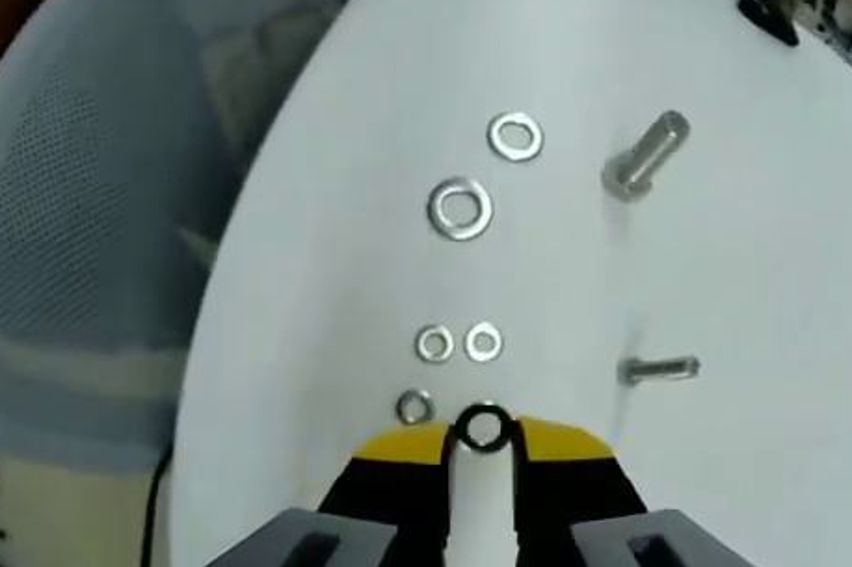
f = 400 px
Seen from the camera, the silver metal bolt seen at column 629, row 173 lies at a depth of 0.214 m.
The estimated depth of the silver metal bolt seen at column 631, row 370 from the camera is 0.189 m.
